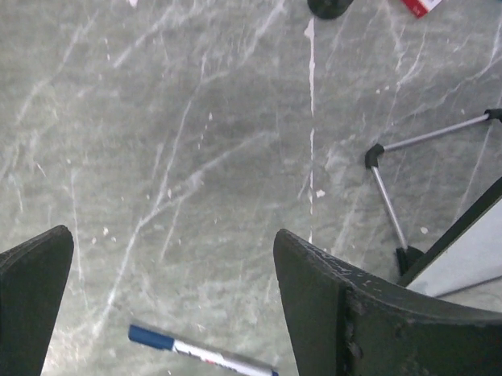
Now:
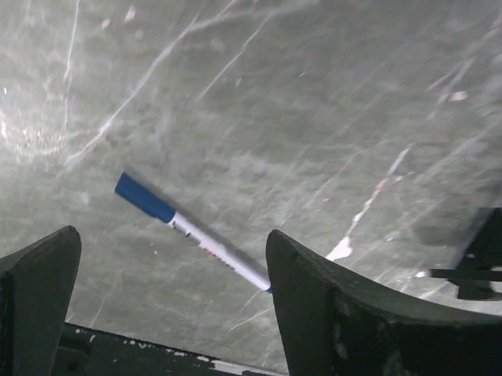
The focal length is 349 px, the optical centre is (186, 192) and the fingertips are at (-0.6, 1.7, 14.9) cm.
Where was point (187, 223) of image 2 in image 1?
[185, 345]
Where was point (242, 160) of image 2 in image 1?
[204, 287]
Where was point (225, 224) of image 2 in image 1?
[215, 337]
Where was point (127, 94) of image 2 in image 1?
[118, 273]
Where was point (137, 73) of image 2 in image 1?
[119, 259]
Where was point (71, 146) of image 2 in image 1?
[93, 318]
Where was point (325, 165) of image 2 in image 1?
[261, 268]
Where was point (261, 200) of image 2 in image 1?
[231, 309]
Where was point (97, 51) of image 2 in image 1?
[94, 256]
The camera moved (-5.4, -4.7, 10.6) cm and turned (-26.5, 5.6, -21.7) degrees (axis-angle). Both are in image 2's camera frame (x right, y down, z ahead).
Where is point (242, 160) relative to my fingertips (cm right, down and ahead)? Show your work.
Same point in image 1: (204, 287)
Lens distortion: small
With the camera's turn undone = (204, 287) rotated by (26.5, -5.6, 21.7) degrees = (165, 120)
Disparity in x = 165 - 242 = -77 px
Pixels from centre = 165 - 186 = -21 px
Depth = (focal length * move right - pixels from centre * move ahead) / disparity = (349 * (-5.4) - (-21) * 10.6) / (-77) = (-1884.6 - (-222.6)) / (-77) = -1662 / (-77) = 21.6 cm
Right of the camera = (x - centre x) * depth / focal length = (242 - 186) * 21.6 / 349 = 3.5 cm
Down from the camera = (y - centre y) * depth / focal length = (160 - 192) * 21.6 / 349 = -2.0 cm
From the fingertips = (right, down, depth) - fingertips = (3.5, -2.0, 21.6) - (-0.6, 1.7, 14.9) = (4.1, -3.7, 6.7) cm
Would the fingertips close on that exact spot? no
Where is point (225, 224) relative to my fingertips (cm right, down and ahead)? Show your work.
Same point in image 1: (215, 337)
Lens distortion: small
With the camera's turn undone = (215, 337) rotated by (26.5, -5.6, 21.7) degrees = (158, 166)
Disparity in x = 158 - 225 = -67 px
Pixels from centre = 158 - 186 = -28 px
Depth = (focal length * move right - pixels from centre * move ahead) / disparity = (349 * (-5.4) - (-28) * 10.6) / (-67) = (-1884.6 - (-296.8)) / (-67) = -1587.8 / (-67) = 23.7 cm
Right of the camera = (x - centre x) * depth / focal length = (225 - 186) * 23.7 / 349 = 2.6 cm
Down from the camera = (y - centre y) * depth / focal length = (224 - 192) * 23.7 / 349 = 2.2 cm
From the fingertips = (right, down, depth) - fingertips = (2.6, 2.2, 23.7) - (-0.6, 1.7, 14.9) = (3.2, 0.5, 8.8) cm
Would the fingertips close on that exact spot? no
